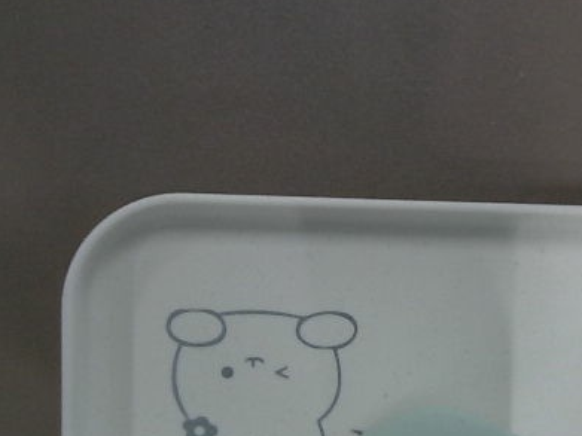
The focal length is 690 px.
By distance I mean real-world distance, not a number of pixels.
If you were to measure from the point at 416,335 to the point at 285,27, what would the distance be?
106mm

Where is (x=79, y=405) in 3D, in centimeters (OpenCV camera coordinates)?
(-6.6, 5.8, 21.0)

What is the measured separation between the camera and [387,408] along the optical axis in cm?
22.0

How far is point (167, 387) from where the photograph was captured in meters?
0.21

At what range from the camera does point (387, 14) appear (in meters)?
0.22

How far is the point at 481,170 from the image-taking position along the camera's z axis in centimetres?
22.3

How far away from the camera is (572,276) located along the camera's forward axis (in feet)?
0.73

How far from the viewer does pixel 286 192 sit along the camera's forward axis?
8.61 inches

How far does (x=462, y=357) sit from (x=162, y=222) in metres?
0.10

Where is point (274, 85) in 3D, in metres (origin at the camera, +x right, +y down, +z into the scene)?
(-0.005, -0.042, 0.219)

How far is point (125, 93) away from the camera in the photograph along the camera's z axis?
0.707 feet

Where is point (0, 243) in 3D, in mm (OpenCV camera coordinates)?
(-91, 8, 213)

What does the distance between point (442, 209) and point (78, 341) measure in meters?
0.12

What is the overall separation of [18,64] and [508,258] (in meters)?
0.17

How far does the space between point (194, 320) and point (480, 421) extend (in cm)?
9.9

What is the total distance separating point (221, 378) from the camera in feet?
0.71

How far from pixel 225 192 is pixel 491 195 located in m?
0.09

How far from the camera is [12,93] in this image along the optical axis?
213mm
